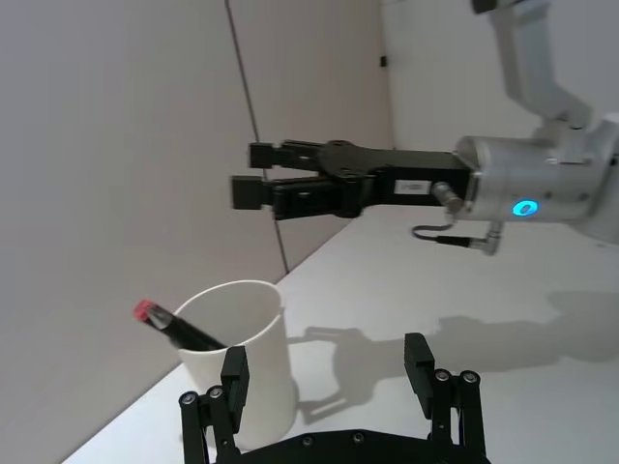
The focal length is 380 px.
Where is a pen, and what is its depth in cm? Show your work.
Position in the image: (181, 328)
Edge pixels: (171, 342), (185, 320)
Apparent size = sqrt((185 - 171)^2 + (342 - 320)^2) = 26 px
Real size: about 1.7 cm
Depth = focal length * real size / apparent size = 380 * 1.7 / 26 = 24.8 cm
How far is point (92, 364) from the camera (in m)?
0.340
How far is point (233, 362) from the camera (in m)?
0.159
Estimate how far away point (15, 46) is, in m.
0.273
